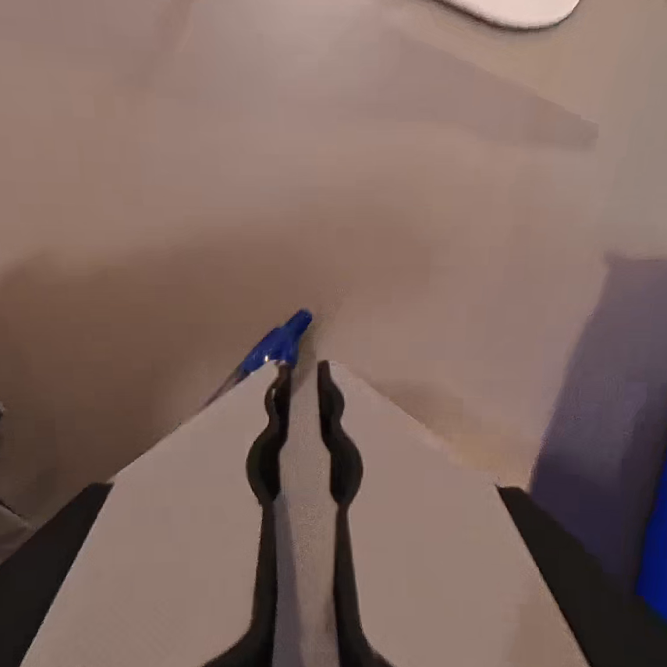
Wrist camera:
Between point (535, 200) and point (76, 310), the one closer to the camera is point (76, 310).
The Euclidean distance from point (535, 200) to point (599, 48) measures 3.4 in.
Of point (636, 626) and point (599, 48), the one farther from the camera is point (599, 48).
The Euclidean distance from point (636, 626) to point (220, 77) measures 9.2 in.
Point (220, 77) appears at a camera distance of 9.9 in.
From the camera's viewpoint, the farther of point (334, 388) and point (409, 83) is point (409, 83).
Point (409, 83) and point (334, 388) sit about 7.0 in from each other.
